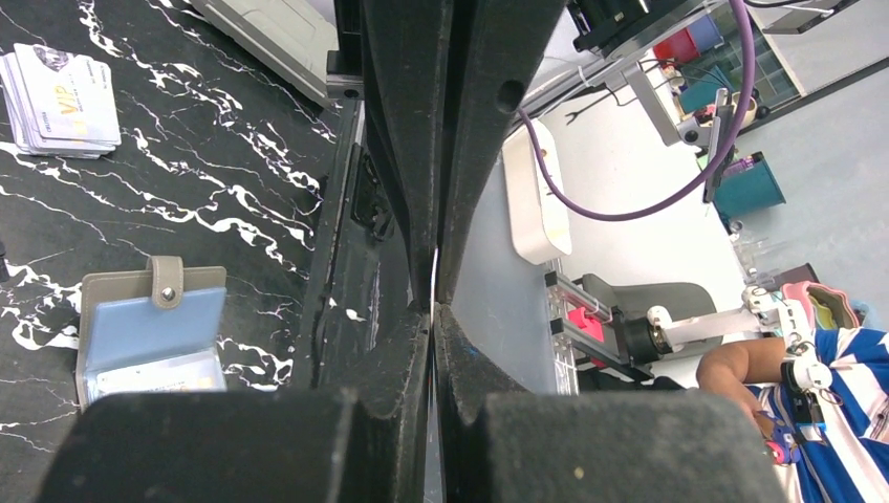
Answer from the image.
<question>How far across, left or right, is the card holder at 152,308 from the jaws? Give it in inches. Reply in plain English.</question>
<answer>Relative to the jaws, the side-to-side position of the card holder at 152,308 is 8.3 in to the left.</answer>
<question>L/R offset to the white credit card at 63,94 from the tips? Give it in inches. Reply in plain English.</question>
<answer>The lateral offset of the white credit card at 63,94 from the gripper fingertips is 12.3 in to the left.</answer>
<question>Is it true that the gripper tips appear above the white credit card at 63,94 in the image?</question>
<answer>No.</answer>
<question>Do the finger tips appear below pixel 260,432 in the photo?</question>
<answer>No.</answer>
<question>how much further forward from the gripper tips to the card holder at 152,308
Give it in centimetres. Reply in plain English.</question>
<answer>Counting only the direction the gripper points, the card holder at 152,308 is ahead of the jaw tips by 10.3 cm.</answer>
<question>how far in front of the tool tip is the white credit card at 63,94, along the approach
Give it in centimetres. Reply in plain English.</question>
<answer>Only counting the approach direction, the white credit card at 63,94 is forward of the fingertip plane by 26.4 cm.</answer>
